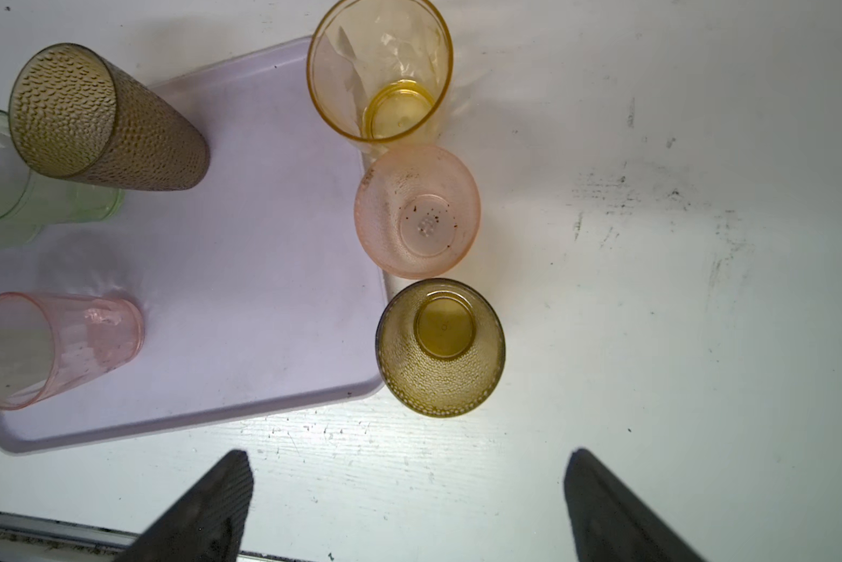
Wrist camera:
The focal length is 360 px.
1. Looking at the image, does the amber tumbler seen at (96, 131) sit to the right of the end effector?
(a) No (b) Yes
(a) No
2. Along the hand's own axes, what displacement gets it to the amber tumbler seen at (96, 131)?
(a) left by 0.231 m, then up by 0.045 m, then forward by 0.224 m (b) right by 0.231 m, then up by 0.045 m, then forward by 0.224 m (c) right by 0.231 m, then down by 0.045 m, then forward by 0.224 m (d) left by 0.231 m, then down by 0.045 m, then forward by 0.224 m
(a) left by 0.231 m, then up by 0.045 m, then forward by 0.224 m
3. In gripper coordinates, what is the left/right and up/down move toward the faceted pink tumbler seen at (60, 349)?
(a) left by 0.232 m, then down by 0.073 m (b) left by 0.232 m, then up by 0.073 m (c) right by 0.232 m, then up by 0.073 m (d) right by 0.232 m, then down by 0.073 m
(a) left by 0.232 m, then down by 0.073 m
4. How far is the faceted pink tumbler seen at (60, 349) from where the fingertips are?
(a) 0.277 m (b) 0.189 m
(a) 0.277 m
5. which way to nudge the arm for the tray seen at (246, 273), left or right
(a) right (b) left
(b) left
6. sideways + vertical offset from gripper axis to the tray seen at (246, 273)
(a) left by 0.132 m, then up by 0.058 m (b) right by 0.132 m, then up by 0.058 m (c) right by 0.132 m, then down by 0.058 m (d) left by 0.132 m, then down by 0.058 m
(d) left by 0.132 m, then down by 0.058 m
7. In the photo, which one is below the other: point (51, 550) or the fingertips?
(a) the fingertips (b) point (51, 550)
(b) point (51, 550)
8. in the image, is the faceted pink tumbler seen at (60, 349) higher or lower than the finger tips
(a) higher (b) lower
(a) higher
